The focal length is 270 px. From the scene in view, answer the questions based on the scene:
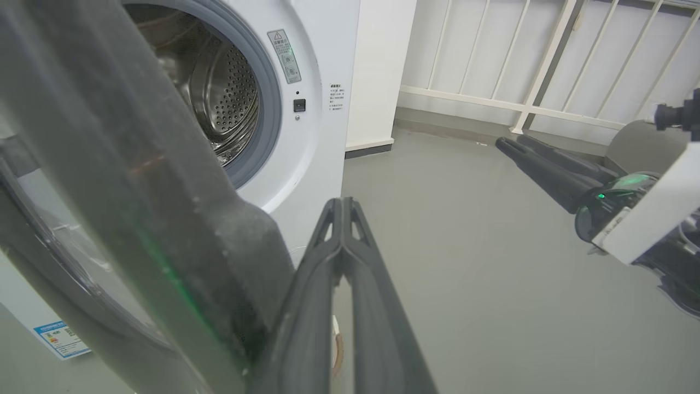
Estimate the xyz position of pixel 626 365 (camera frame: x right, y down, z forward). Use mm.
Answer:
(693, 440, 616)

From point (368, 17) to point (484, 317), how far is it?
43.24 inches

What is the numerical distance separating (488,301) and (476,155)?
970 mm

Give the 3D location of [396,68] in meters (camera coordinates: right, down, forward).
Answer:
(0.225, -0.564, 1.248)

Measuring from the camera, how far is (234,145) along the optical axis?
0.495 meters

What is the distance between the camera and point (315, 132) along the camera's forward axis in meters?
0.518

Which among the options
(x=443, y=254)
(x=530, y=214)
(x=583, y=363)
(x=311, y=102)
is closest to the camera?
(x=311, y=102)

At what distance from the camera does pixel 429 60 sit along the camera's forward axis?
1679 millimetres

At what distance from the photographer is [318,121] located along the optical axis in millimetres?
507

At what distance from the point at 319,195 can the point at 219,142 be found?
0.227 m

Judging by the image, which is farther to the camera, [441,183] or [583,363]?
[441,183]

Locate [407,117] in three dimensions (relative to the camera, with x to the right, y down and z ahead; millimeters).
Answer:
(399, -481, 1813)

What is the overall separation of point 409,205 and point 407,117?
936 millimetres

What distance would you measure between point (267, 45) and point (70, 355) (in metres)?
0.714

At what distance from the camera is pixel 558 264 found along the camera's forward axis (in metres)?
0.882

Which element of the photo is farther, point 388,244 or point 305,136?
point 388,244

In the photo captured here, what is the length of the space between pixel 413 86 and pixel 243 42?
5.154 feet

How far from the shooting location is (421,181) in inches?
48.20

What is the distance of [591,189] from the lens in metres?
0.180

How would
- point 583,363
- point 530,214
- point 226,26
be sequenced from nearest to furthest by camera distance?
point 226,26 < point 583,363 < point 530,214

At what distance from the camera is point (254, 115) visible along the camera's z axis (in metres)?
0.479

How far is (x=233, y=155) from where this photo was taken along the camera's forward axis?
49.3 centimetres

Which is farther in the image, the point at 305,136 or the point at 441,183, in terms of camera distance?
the point at 441,183
